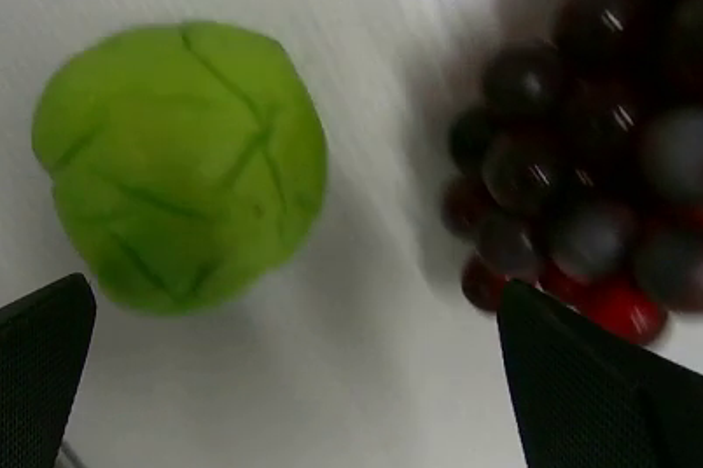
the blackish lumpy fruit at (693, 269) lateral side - Right
